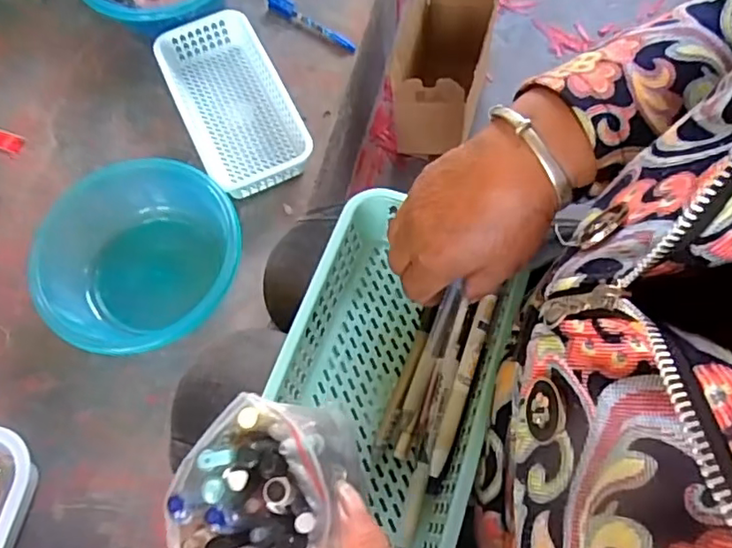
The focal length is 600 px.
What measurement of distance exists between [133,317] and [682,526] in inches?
25.70

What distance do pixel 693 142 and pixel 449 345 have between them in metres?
0.194

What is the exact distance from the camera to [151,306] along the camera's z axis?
71.4 centimetres

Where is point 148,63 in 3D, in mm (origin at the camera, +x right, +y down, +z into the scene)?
(-312, -303, 854)

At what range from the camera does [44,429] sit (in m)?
0.653

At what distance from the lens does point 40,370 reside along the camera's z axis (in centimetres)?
67.8

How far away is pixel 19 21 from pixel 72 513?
2.330 feet

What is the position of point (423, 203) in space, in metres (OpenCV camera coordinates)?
(0.033, -0.040, 0.335)

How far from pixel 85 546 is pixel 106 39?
68.2 centimetres

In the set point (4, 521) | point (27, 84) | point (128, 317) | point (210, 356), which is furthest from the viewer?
point (27, 84)

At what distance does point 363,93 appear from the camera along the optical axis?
861mm

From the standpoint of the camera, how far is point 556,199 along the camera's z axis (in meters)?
0.304

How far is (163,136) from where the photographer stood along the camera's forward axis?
0.807 m

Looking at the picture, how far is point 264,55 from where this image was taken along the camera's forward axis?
0.808 meters

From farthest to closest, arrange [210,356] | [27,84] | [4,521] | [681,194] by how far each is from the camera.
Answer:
[27,84] > [4,521] > [210,356] > [681,194]

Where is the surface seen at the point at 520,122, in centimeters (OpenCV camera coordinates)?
(7.8, -7.6, 30.0)

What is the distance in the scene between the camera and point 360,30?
0.847 meters

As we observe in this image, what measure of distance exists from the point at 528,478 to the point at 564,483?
20mm

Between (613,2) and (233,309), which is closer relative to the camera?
(233,309)

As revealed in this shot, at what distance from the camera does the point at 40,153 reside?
31.47 inches

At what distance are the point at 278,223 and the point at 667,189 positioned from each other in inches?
22.15
